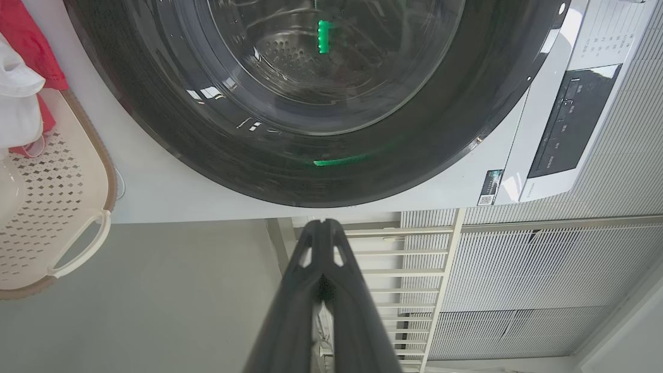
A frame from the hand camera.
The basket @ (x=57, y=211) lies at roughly 41.1 cm from the camera.
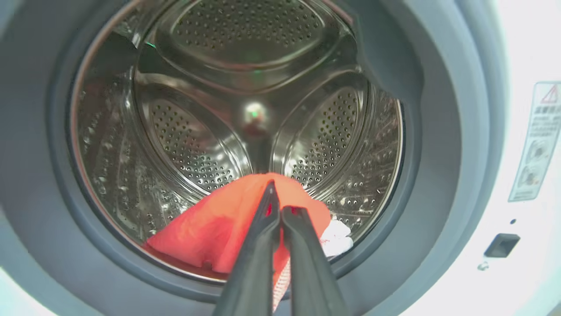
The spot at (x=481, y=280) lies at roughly 16.4 cm from the camera.
